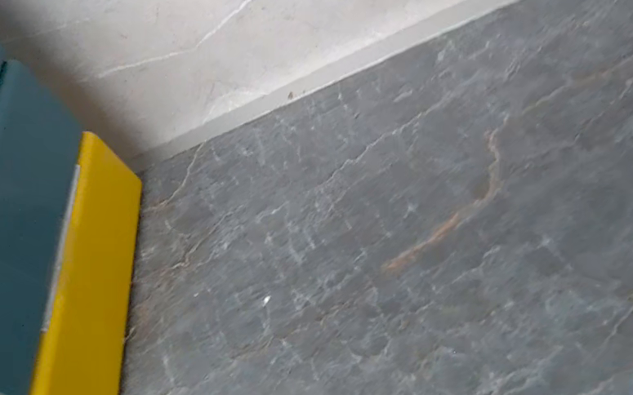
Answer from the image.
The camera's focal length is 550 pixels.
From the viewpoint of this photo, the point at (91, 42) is 0.429 m away.
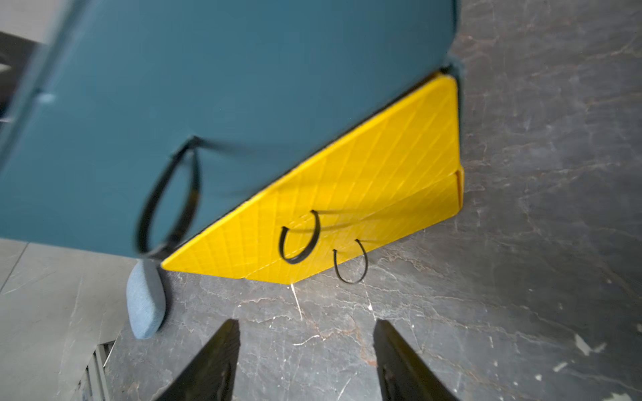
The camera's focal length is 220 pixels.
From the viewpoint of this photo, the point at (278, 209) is 0.124 m away.
